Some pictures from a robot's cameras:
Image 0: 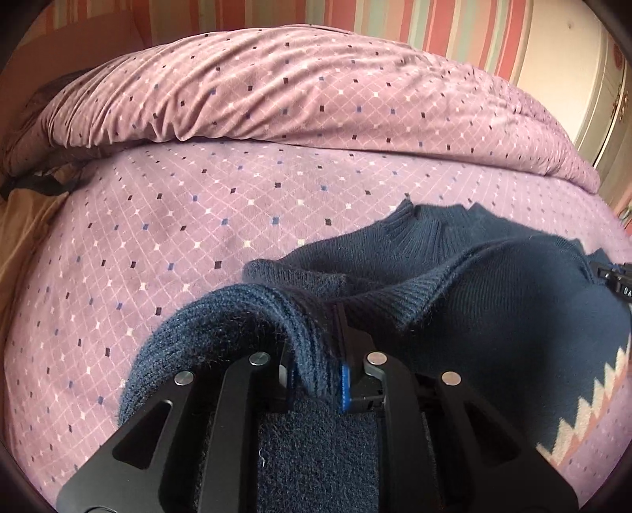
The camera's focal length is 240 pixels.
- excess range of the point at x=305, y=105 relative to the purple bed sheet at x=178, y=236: 60 mm
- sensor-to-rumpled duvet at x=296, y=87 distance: 277 mm
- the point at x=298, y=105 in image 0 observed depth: 288 mm
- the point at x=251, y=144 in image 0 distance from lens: 344 mm
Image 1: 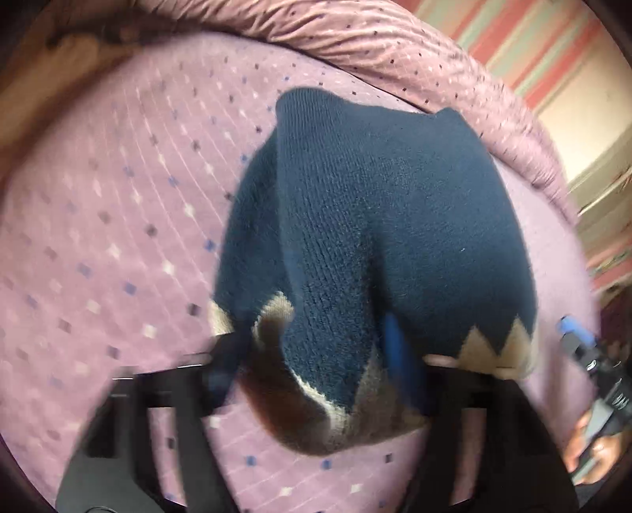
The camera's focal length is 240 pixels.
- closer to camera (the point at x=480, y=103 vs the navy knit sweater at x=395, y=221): the navy knit sweater at x=395, y=221
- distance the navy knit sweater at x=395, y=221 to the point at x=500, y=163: 592 mm
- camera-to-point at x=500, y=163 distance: 473 mm
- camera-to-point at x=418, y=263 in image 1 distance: 137 mm
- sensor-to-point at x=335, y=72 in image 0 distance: 283 mm
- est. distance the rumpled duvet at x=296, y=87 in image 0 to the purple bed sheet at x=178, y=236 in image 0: 245 mm
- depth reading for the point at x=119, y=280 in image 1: 130 mm
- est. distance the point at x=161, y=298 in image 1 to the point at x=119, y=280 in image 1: 38 mm
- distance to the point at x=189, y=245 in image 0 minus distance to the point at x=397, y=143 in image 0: -107 mm
